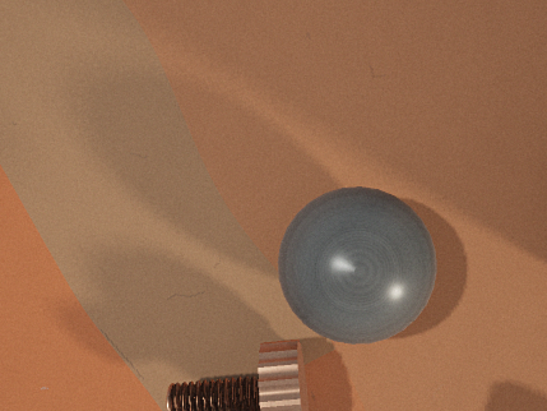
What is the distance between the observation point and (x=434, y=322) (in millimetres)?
180

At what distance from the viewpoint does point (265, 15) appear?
0.19m

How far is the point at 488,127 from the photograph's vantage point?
7.09 inches

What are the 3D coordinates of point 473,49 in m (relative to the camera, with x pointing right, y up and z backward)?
(0.056, 0.043, -0.181)

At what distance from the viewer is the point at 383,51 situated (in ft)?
0.60

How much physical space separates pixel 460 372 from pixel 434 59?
8.8cm

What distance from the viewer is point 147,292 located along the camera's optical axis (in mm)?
188

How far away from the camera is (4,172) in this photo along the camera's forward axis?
19.3 centimetres

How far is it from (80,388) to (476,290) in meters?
0.12

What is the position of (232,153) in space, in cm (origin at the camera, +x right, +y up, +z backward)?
(-1.2, 1.5, -18.7)

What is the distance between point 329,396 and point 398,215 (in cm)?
6.3

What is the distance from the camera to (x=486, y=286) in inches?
7.05

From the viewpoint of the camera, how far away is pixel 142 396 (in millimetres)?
188
